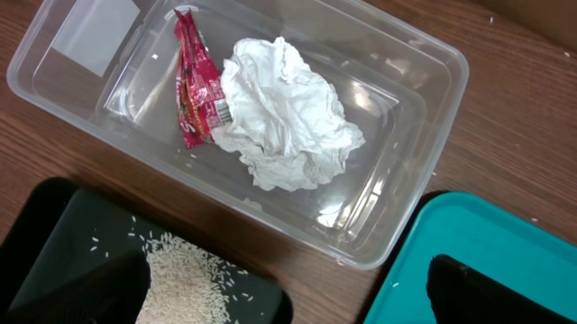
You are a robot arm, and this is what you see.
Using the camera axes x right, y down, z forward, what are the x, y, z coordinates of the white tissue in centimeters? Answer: (0.2, -2.8, 28.8)
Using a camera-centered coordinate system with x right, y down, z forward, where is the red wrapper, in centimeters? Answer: (-8.7, -5.6, 29.7)
